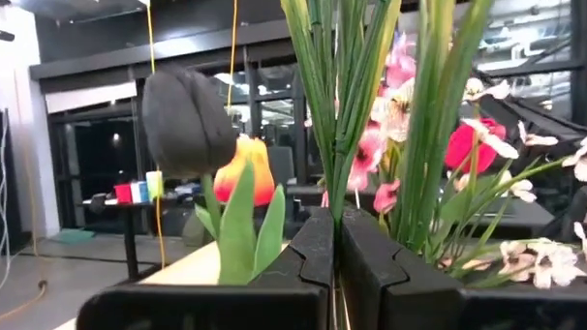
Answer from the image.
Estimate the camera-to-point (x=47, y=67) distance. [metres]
3.76 m.

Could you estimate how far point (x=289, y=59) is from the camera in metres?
3.36 m.

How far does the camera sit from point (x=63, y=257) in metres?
3.57 m.

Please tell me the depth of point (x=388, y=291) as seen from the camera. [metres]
0.06 m.

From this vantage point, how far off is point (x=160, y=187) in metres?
2.28 m.

